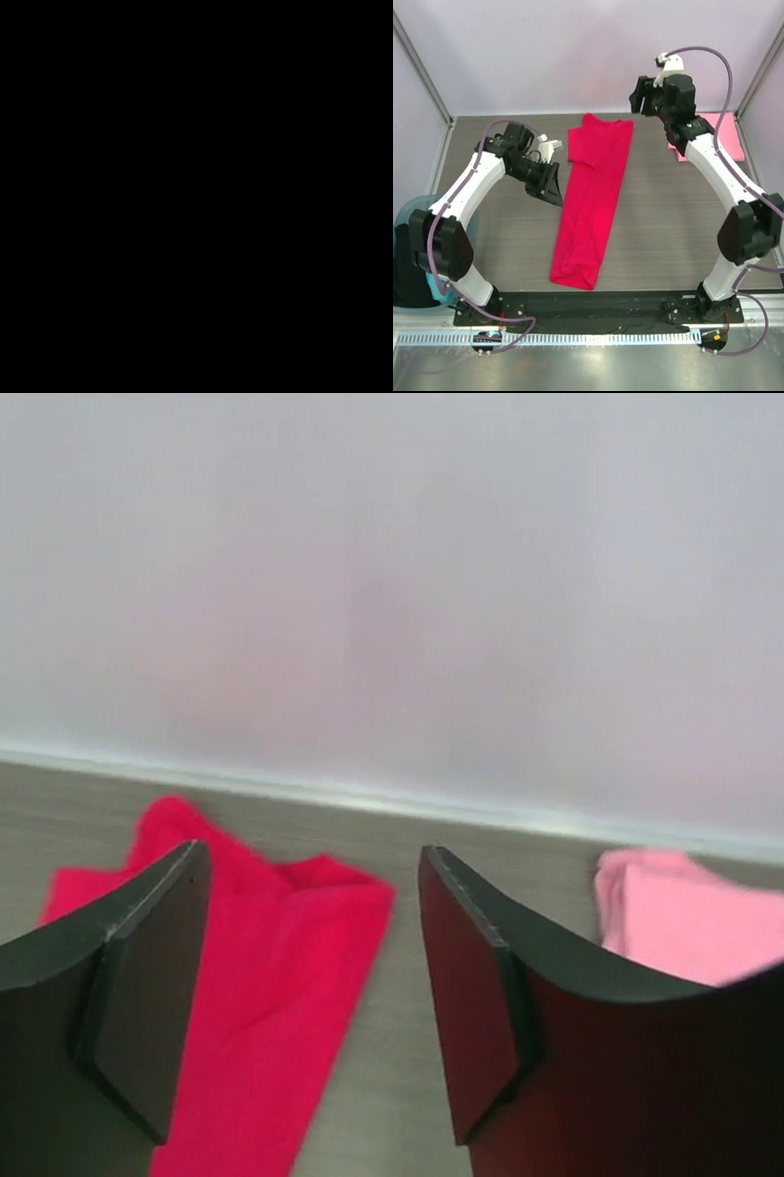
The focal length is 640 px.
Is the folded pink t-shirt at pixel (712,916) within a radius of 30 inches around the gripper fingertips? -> Yes
